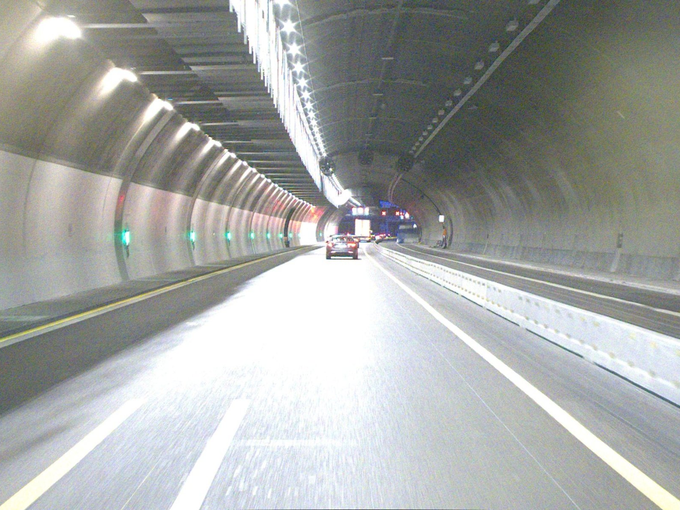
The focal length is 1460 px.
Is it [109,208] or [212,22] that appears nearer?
[212,22]

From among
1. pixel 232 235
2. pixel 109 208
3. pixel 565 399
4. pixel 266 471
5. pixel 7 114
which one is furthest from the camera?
pixel 232 235

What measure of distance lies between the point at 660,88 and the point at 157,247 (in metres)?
17.8

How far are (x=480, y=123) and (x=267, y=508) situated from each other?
67.6 m

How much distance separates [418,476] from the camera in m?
9.06

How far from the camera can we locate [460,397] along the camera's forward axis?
43.2ft

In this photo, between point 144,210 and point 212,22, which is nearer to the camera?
point 212,22

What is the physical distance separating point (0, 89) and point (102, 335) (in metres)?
5.49

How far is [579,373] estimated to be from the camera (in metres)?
15.6

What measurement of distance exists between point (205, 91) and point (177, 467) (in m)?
29.2

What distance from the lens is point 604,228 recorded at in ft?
196

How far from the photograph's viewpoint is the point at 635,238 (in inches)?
2085

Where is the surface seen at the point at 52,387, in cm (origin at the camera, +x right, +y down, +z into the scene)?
(-277, 127, 1409)

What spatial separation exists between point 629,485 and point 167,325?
15.0 meters

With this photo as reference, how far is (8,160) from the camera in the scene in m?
26.9

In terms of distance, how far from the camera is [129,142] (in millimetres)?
38719

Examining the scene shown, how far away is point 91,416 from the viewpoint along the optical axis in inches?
469

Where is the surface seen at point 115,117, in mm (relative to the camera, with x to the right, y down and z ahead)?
(-5345, -3261, 34724)

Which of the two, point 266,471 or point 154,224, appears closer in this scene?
point 266,471

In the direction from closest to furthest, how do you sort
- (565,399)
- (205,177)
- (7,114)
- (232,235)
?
(565,399), (7,114), (205,177), (232,235)

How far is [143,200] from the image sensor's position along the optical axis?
45099mm

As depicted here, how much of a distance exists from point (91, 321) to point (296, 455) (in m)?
14.9

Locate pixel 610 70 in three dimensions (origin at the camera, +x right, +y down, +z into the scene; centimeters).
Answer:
(795, -537, 4263)
